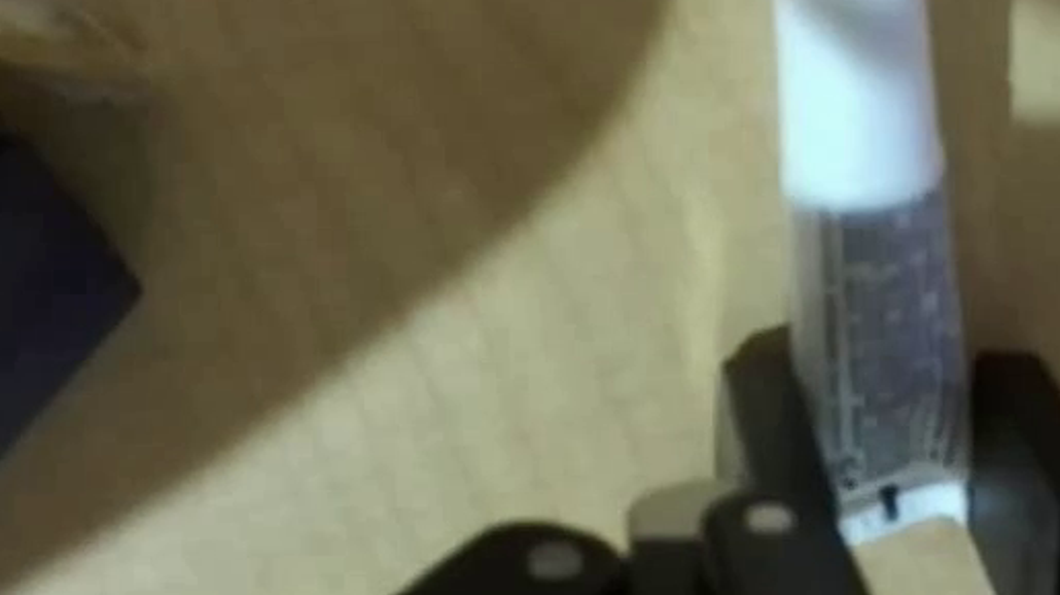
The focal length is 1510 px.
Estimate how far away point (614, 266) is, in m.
0.168
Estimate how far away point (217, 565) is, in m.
0.179
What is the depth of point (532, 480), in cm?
17.6
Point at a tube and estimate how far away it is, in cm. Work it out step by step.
Pixel: (875, 250)
Edge pixels: (792, 247), (951, 229)
Span in pixels = √((951 − 792)² + (247 − 229)²) = 160 px
Physical span ≈ 1.6 cm
Depth = focal length × physical span / span in pixels = 1510 × 1.6 / 160 = 15.1 cm
